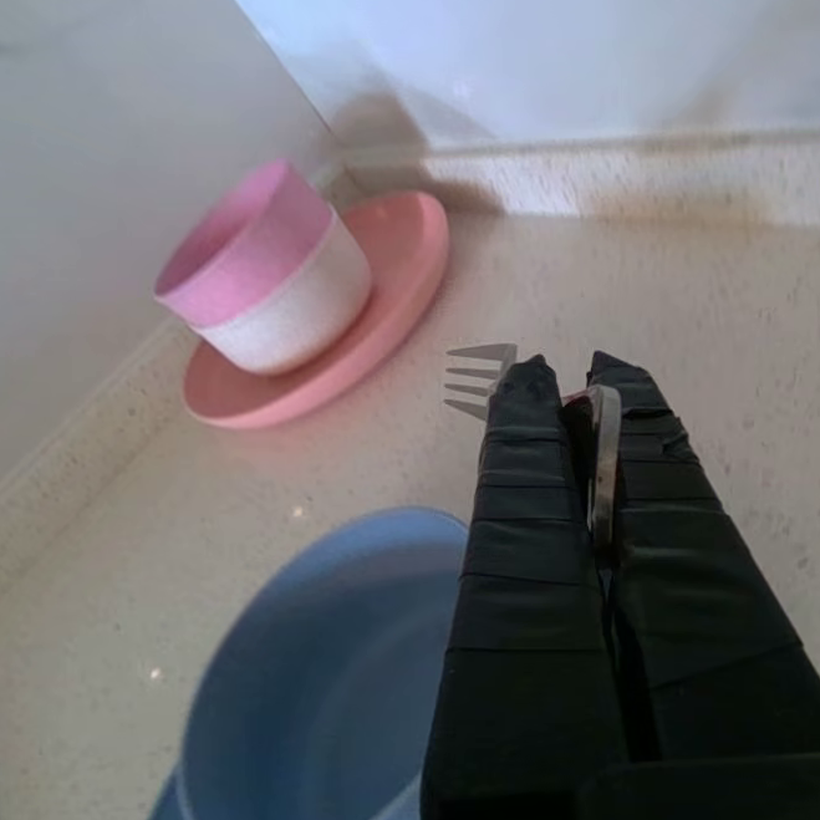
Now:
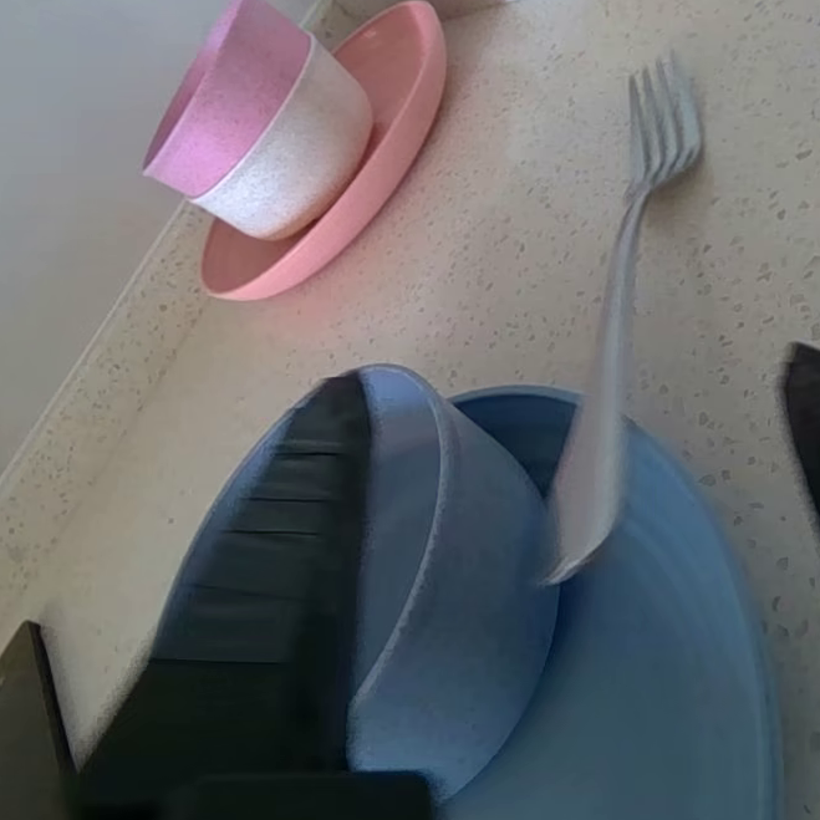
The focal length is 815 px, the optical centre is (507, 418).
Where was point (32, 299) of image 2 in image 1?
[4, 383]
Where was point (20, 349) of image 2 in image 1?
out of view
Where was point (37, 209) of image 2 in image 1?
[30, 302]
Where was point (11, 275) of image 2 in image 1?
out of view
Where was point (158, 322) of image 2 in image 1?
[123, 425]
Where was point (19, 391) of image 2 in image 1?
out of view
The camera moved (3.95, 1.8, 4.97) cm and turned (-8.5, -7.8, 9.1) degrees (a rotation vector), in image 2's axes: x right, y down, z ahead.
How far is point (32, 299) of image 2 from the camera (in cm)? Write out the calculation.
In image 1: (4, 383)
Lens distortion: small
With the camera's turn undone = (4, 383) rotated by (8.5, 7.8, -9.1) degrees = (133, 335)
Parallax in x = 133 − 32 = 101 px
Pixels from centre = 133 − 507 = -374 px
Depth = (focal length × move right − pixels from centre × move ahead) ÷ parallax = (815 × 3.95 − (-374) × 4.97) ÷ 101 = (3219.25 − (-1858.78)) ÷ 101 = 5078.03 ÷ 101 = 50.3 cm
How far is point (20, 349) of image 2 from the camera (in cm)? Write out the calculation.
In image 1: out of view, so can't triangulate
Depth by eye ≈ 50.0 cm
